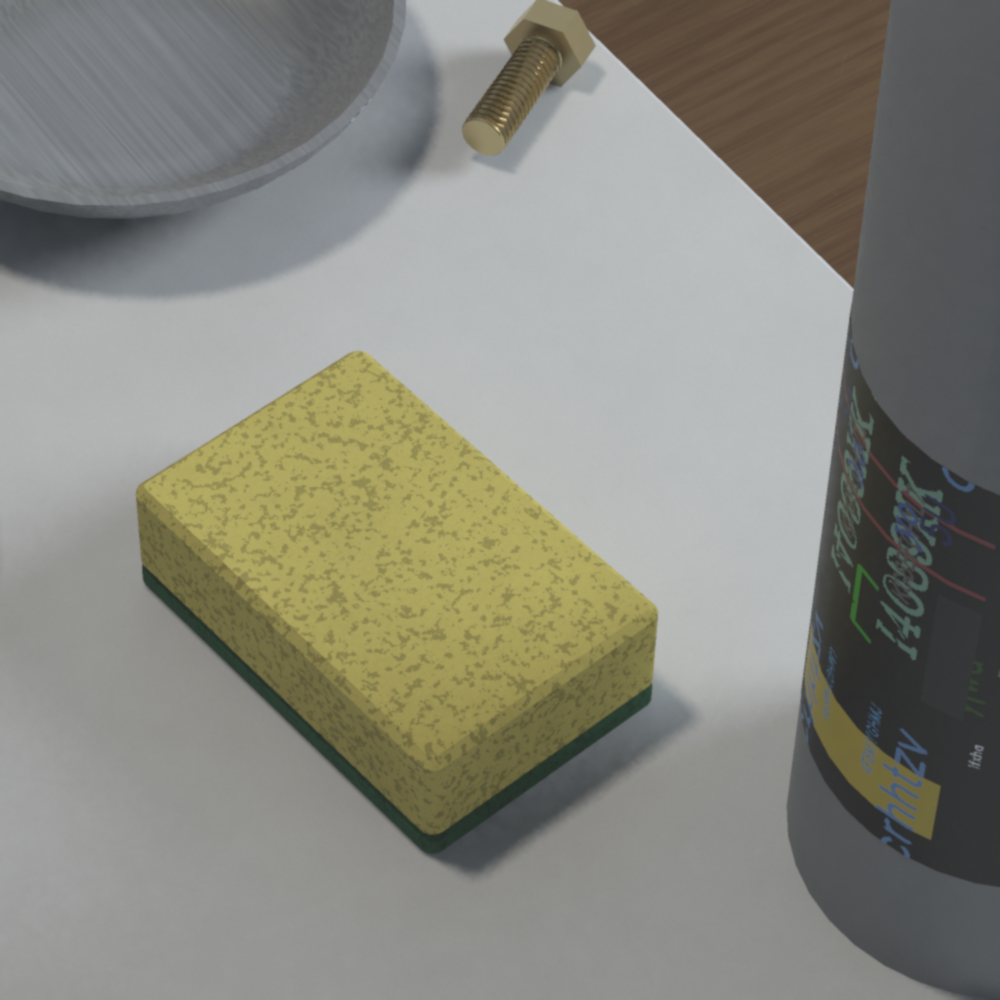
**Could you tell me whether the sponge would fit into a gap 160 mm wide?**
Yes

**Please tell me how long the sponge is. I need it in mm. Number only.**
105

